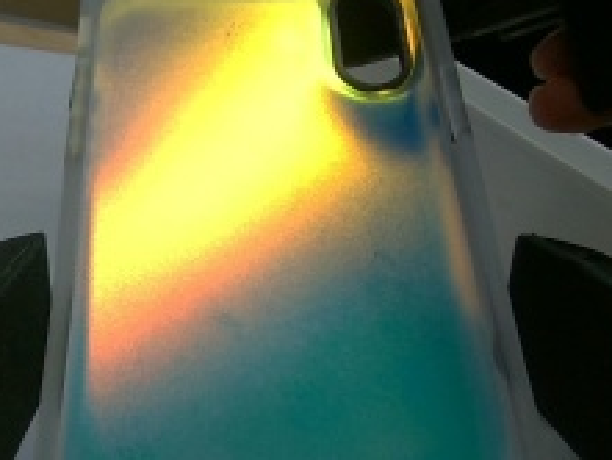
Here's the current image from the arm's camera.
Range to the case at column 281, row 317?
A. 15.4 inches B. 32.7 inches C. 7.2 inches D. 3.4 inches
D.

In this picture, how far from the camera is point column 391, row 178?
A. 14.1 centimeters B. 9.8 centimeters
B.

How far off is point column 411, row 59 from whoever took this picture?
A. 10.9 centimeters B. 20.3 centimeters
A.

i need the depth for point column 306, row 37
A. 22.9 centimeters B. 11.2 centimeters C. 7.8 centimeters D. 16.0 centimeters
B.

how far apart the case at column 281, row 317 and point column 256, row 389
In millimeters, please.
11 millimeters

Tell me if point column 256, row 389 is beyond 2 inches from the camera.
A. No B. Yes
B.

